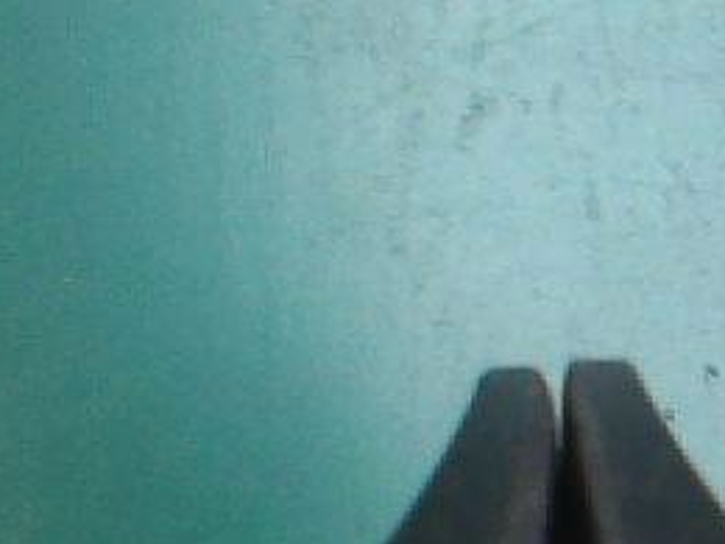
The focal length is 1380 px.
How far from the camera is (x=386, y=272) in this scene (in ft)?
0.951

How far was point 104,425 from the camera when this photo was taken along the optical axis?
285mm

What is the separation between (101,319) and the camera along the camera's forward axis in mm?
286

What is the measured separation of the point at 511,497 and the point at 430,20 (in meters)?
0.212

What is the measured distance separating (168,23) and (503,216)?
0.265 ft

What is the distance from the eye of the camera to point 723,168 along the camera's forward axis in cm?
29.5

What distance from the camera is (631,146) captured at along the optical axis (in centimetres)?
29.4

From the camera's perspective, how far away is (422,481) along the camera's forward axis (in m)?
0.287

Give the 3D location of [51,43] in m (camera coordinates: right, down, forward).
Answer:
(-0.063, -0.047, 0.290)

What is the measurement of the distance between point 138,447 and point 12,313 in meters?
0.036

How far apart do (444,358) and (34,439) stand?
0.080 m

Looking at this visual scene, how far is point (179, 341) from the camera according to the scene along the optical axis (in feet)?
0.941

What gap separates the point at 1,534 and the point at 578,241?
0.126m

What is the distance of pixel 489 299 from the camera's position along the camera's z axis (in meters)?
0.291

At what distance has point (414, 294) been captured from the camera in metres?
0.290

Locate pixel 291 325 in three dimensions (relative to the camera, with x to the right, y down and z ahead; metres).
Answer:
(-0.014, 0.010, 0.288)

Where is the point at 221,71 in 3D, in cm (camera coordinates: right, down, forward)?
(-2.9, -4.2, 29.1)
